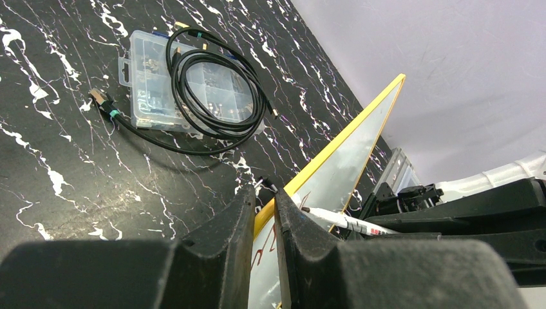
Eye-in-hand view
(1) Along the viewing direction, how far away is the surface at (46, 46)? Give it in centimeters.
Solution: 34.0 centimeters
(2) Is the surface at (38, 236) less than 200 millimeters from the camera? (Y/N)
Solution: N
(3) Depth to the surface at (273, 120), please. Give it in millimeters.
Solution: 550 millimeters
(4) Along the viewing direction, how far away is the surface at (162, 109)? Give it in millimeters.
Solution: 364 millimeters
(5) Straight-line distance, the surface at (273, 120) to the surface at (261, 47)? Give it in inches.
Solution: 7.2 inches
